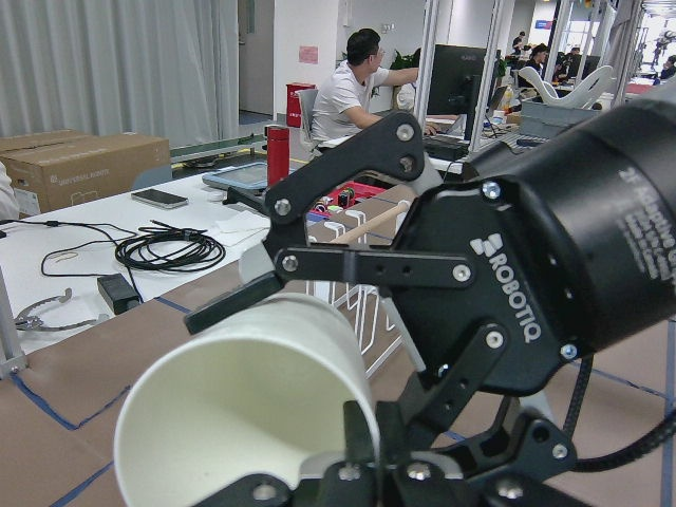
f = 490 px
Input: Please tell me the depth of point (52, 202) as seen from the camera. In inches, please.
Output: 104.4 in
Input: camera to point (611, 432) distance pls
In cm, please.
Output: 57.9 cm
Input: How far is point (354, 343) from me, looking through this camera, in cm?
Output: 19.1 cm
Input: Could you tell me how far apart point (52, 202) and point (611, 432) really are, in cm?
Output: 284.4 cm
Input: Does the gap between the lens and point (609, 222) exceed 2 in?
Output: yep
